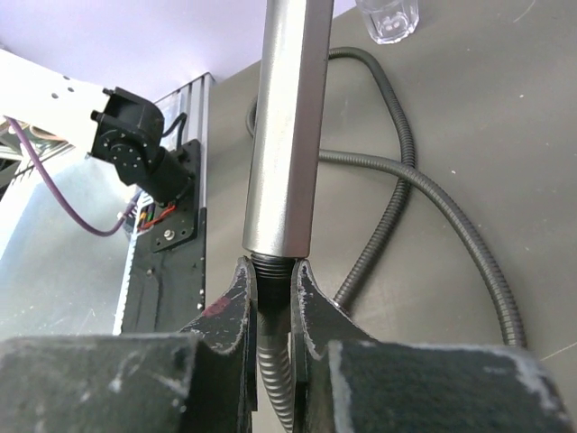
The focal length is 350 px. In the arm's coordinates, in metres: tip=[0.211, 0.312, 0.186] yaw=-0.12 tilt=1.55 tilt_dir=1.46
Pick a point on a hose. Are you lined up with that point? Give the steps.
Hose: pixel (407, 177)
Going straight down, the gripper lands at: (279, 267)
Offset right in the picture ≈ 0.064 m
Offset up in the picture ≈ 0.160 m
Picture right, in the arm's axes = (cos(yaw), sin(yaw)) = (cos(-0.12), sin(-0.12)) = (0.993, -0.120)
Picture up, in the arm's axes = (-sin(yaw), cos(yaw)) = (0.120, 0.993)
Move = offset right · picture right + offset up · picture up = 0.064 · (0.993, -0.120) + 0.160 · (0.120, 0.993) = (0.083, 0.151) m
Goal = tip + move = (0.211, 0.312) + (0.083, 0.151) = (0.294, 0.463) m
Length of the move = √(0.083² + 0.151²) = 0.172 m
Lined up (within 0.02 m)? 0.172 ≥ 0.02, so no
